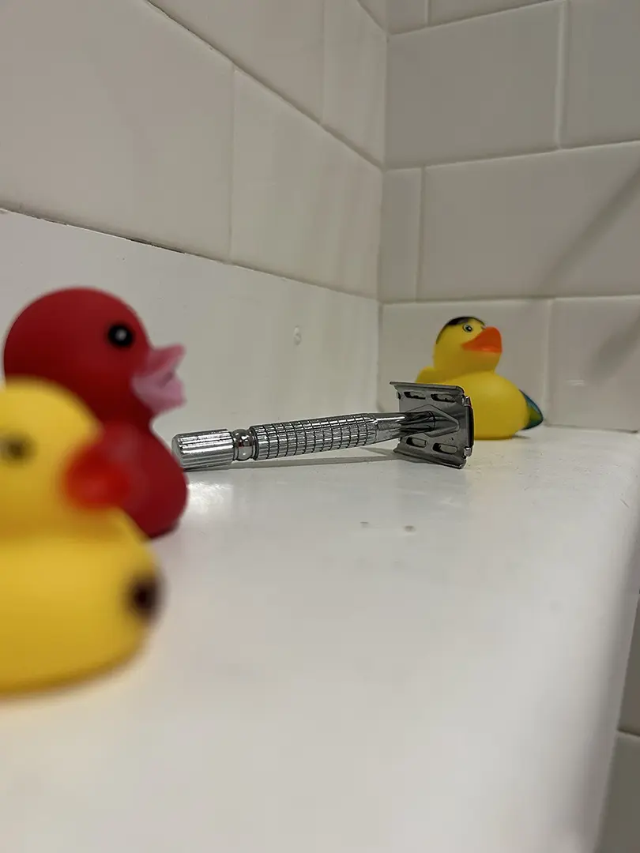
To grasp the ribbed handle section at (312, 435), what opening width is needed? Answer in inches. Looks like 0.4 in.
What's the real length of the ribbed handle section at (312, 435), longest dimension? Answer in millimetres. Around 36 mm, longest side.
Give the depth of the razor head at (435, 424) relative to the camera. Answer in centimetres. Close to 36.1 cm.
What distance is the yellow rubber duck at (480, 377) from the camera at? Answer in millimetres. About 400 mm.
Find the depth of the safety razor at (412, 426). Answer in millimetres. Around 363 mm.
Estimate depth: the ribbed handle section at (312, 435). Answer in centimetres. Its depth is about 33.9 cm.
